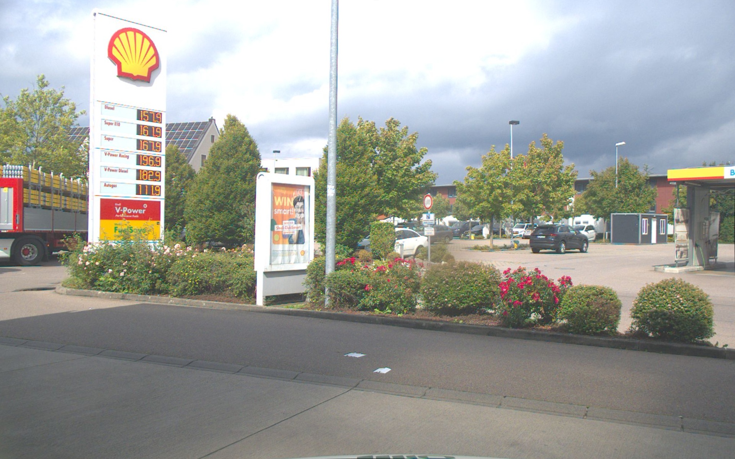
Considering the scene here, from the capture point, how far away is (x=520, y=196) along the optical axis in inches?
1541

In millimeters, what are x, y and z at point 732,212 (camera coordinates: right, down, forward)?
(42404, -1458, 73095)

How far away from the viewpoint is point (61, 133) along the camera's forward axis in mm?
58209

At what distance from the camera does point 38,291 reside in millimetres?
16348

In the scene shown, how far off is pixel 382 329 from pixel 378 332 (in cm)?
33

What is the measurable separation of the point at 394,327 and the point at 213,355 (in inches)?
125

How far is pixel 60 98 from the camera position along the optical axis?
199 feet

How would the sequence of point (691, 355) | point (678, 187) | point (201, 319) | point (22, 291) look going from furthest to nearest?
point (678, 187), point (22, 291), point (201, 319), point (691, 355)

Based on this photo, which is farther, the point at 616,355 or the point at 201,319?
the point at 201,319

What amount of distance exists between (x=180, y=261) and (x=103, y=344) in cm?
541

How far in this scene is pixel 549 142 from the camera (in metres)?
42.4

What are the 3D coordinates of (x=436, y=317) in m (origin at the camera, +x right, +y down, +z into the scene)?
(1.05, 1.45, 10.25)

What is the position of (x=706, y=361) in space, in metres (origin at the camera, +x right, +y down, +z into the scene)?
(4.01, 1.56, 7.46)

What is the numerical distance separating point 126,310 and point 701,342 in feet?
33.0

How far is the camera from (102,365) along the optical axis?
7.36 meters

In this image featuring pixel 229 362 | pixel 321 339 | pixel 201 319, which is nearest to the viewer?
pixel 229 362

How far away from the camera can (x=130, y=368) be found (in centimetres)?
719

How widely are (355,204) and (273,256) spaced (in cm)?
1346

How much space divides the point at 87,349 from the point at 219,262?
5.94 metres

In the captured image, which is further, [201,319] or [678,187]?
[678,187]

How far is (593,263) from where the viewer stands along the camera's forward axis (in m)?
27.1

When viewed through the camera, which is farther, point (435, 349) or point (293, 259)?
point (293, 259)

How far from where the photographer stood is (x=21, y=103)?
60.6m
